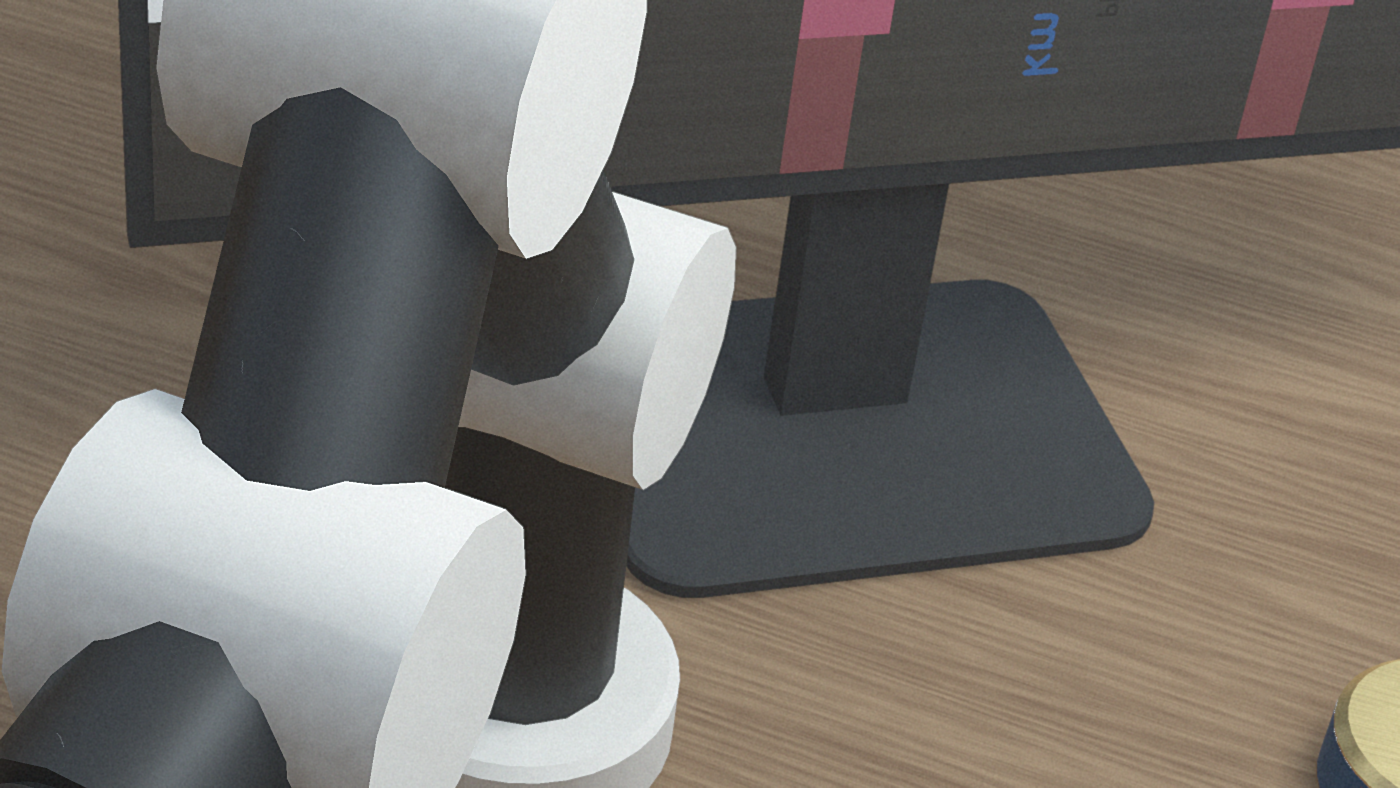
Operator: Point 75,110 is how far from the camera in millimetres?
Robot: 1257 mm
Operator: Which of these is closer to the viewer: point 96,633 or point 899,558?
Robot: point 96,633
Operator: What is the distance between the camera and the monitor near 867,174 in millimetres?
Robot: 1041 mm
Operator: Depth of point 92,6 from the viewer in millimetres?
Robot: 1326 mm
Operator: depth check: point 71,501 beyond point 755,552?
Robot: nope
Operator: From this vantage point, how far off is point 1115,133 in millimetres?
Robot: 1060 mm
